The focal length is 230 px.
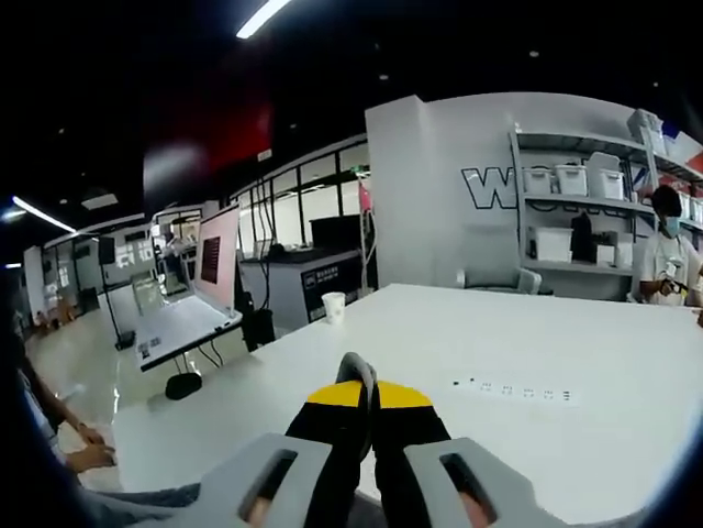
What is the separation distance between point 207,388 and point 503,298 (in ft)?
2.667

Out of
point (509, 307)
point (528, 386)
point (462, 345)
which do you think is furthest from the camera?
point (509, 307)

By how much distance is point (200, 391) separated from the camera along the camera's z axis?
0.351 metres

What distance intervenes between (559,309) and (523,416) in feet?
1.328

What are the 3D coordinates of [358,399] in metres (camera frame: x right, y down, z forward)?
(-0.002, 0.053, 0.087)

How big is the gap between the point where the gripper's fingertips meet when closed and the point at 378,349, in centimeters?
36.7

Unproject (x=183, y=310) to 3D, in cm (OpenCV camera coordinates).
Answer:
(-48.6, 10.0, 48.5)

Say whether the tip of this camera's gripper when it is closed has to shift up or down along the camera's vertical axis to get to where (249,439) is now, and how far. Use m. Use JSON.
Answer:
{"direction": "down", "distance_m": 0.190}

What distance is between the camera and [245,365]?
1.499 ft

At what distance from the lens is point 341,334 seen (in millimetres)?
567

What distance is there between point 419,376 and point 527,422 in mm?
206

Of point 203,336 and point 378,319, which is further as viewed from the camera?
point 378,319

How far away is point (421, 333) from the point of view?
1.686 feet

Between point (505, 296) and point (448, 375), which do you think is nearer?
point (448, 375)

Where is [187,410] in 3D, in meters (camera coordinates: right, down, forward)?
(-0.336, 0.261, 0.287)

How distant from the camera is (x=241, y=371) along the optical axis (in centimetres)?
43.3

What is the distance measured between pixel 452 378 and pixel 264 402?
0.327m

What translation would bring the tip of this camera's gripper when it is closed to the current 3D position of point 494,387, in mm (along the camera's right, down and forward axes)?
(197, 125, 166)

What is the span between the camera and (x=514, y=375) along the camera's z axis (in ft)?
0.999

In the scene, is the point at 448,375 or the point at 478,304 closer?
the point at 448,375

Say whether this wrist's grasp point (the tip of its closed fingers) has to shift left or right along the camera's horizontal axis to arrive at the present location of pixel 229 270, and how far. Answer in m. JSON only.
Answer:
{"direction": "left", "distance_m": 0.299}

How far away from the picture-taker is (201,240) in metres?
0.547

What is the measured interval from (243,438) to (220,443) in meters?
0.043

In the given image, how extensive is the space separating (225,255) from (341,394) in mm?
474

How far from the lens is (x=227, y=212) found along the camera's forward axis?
0.460 metres

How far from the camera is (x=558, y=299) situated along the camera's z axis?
50.9 cm

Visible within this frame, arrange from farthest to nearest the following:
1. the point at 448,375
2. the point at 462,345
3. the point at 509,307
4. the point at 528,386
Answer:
the point at 509,307
the point at 462,345
the point at 448,375
the point at 528,386
